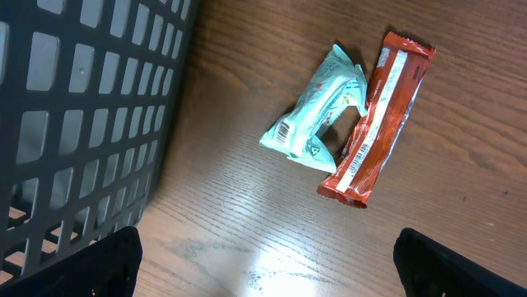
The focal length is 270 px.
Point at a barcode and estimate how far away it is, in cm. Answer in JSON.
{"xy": [359, 157], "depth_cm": 26.1}
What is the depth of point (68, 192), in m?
0.163
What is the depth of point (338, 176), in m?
0.266
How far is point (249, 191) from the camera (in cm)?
31.4
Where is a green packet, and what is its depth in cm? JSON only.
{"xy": [335, 90], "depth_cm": 23.9}
